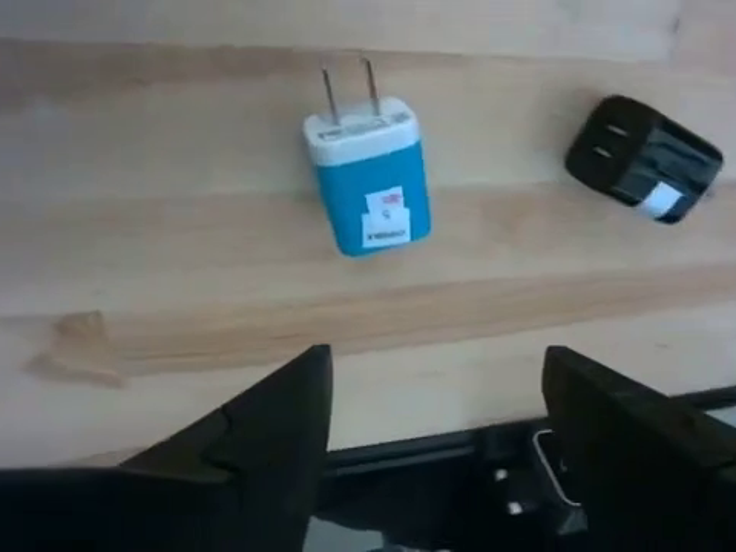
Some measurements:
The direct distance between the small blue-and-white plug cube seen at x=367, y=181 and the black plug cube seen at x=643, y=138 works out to 9.3 cm.
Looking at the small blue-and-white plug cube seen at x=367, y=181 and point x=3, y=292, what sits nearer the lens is the small blue-and-white plug cube seen at x=367, y=181.
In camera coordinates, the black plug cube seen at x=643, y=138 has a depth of 15.8 cm.
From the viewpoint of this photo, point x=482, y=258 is 20.8 cm away.
